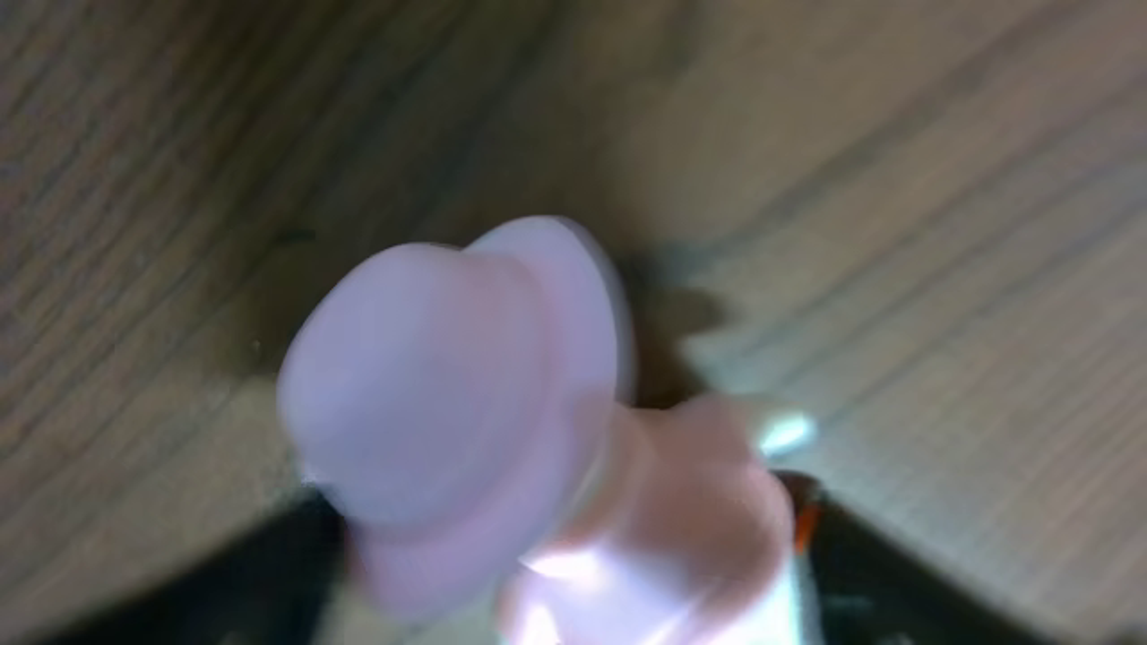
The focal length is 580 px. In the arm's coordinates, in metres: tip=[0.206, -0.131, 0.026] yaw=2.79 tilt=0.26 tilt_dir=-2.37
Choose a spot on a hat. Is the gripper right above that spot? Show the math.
Hat: pixel (463, 412)
Spot straight below the gripper: (548, 438)
Error right in the image ≈ -0.016 m
Error up in the image ≈ 0.018 m
Image right, in the arm's axes = (cos(yaw), sin(yaw)) = (cos(2.79), sin(2.79)) = (-0.939, 0.344)
Image up, in the arm's axes = (-sin(yaw), cos(yaw)) = (-0.344, -0.939)
Move = error right × image right + error up × image up = -0.016 × (-0.939, 0.344) + 0.018 × (-0.344, -0.939) = (0.009, -0.022) m
Target = tip + move = (0.206, -0.131) + (0.009, -0.022) = (0.215, -0.153) m
Length of the move = √(0.009² + (-0.022)²) = 0.024 m
Lined up (within 0.02 m)? 0.024 ≥ 0.02, so no
